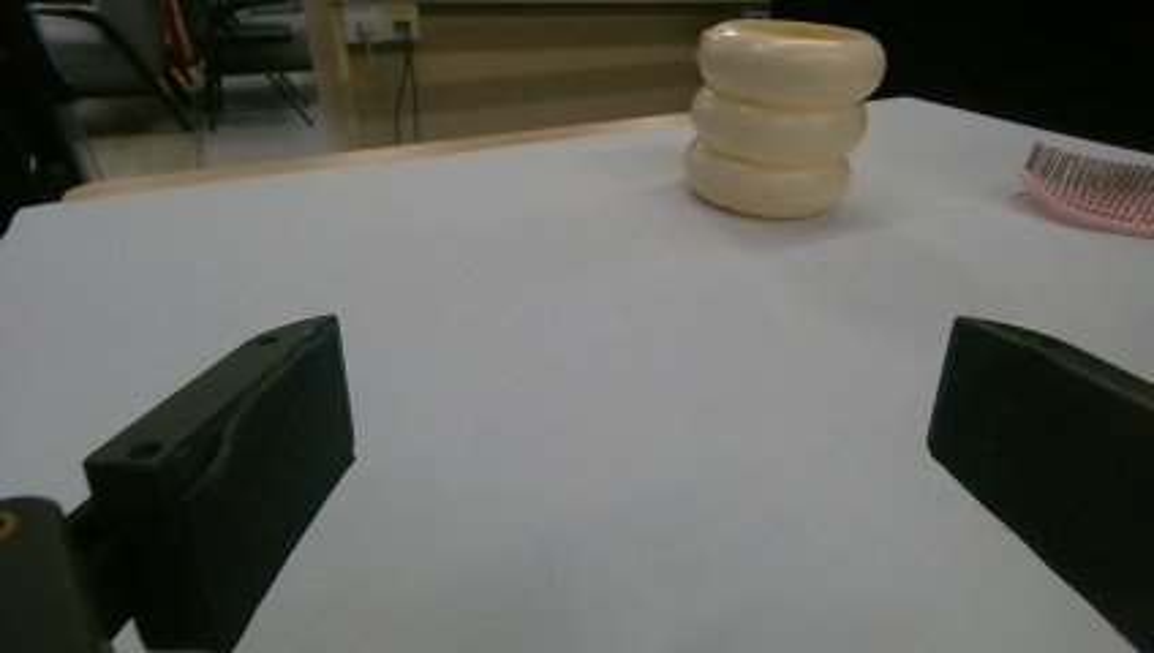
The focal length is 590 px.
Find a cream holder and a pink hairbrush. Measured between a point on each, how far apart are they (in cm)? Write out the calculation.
Cream holder: at (790, 74), depth ≈ 30.7 cm
Pink hairbrush: at (1095, 191), depth ≈ 38.1 cm
Gap across the image ≈ 23.0 cm
Depth gap = 38.1 - 30.7 = 7.4 cm
Straight-line distance = sqrt(gap across the image^2 + depth gap^2) = sqrt(23.0^2 + 7.4^2) = 24.2 cm
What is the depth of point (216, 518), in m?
0.061
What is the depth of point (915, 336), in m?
0.258
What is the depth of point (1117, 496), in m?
0.068
